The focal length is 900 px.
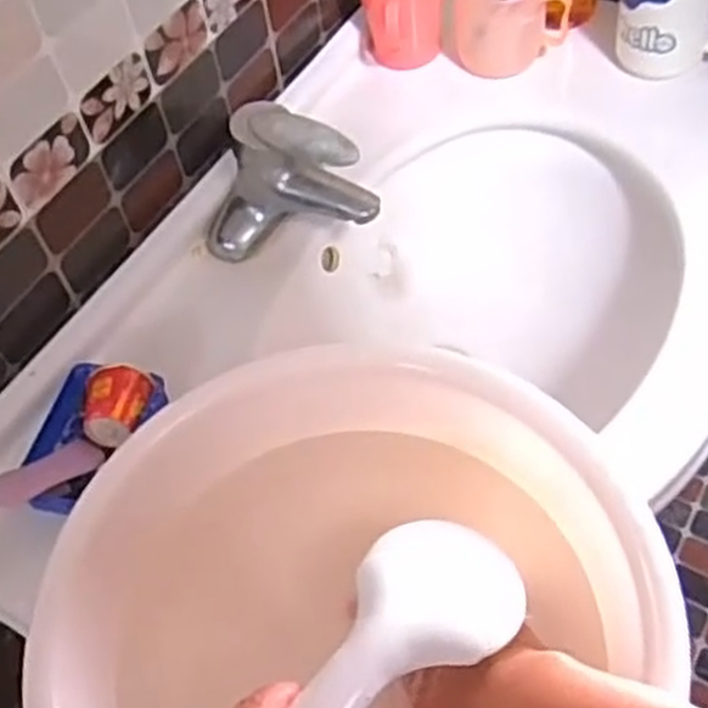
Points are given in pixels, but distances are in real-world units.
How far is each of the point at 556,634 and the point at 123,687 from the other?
0.846ft

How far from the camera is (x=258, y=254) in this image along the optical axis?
0.777 meters

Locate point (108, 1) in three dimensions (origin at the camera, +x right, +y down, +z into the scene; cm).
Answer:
(-17.4, -25.0, 63.9)

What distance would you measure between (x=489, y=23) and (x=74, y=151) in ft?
1.347

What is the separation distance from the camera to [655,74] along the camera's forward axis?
0.833 metres

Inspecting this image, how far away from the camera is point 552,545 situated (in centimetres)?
56.9

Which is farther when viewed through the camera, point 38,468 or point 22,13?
point 38,468

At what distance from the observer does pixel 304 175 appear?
73.1 centimetres

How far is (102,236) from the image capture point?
734 millimetres

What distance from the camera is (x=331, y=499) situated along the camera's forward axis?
1.924 ft

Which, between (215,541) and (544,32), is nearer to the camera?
(215,541)

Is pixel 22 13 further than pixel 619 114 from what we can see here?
No

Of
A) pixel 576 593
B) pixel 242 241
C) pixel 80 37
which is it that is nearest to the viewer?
pixel 576 593

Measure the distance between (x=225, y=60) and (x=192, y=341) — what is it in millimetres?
255

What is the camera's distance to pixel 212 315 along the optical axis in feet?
2.440

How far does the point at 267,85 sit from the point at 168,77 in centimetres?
14.8

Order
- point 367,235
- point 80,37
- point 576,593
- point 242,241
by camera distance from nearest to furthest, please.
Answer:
point 576,593 < point 80,37 < point 242,241 < point 367,235

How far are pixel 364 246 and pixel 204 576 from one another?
0.393 metres

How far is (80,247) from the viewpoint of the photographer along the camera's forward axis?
28.28 inches

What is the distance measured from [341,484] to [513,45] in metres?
0.490

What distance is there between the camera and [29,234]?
2.182ft

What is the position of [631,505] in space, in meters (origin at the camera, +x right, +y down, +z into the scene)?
(0.150, 0.081, 0.483)

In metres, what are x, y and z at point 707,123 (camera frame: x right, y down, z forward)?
(0.317, -0.207, 0.804)
